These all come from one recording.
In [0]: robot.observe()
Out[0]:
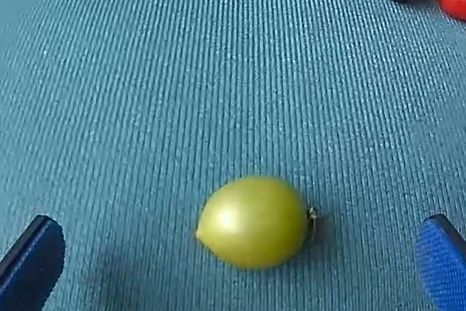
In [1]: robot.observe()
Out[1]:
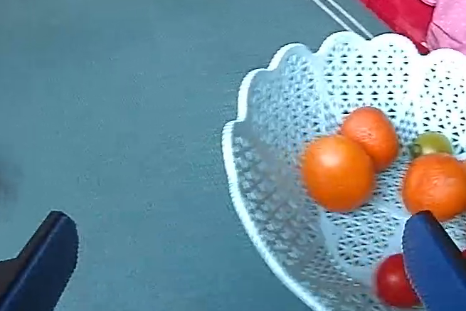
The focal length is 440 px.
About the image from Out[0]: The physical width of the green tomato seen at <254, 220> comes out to 1.2 in.
